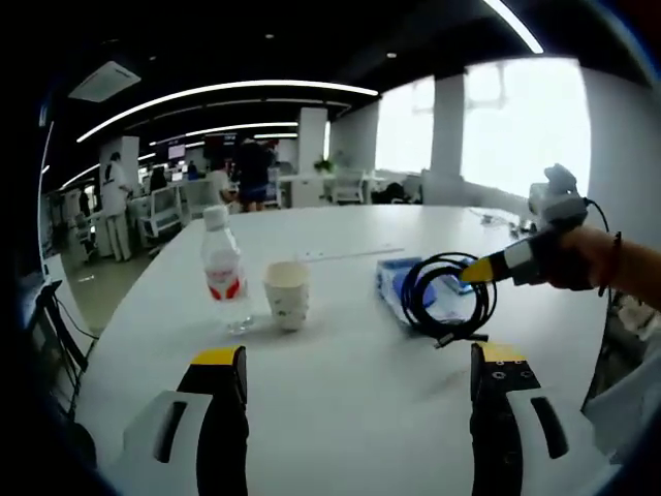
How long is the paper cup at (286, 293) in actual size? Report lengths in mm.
Around 97 millimeters long.
